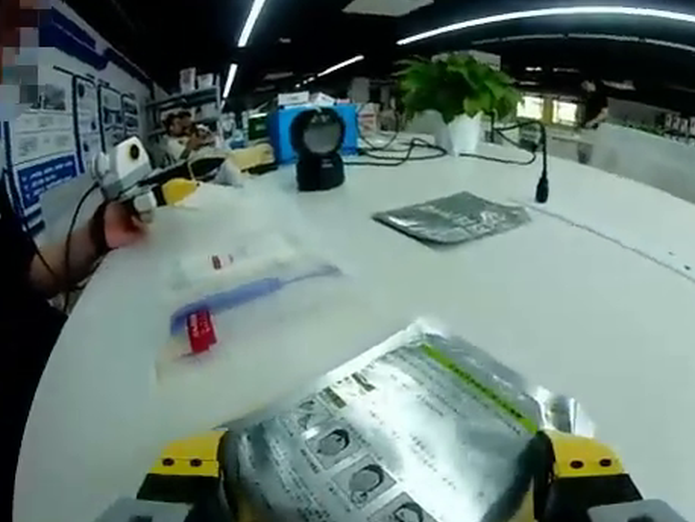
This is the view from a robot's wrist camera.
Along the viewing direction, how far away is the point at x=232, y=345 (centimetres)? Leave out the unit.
17.7
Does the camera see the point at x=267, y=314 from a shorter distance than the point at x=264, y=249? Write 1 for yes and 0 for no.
1
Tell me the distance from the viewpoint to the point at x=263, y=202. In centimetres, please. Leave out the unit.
48.6
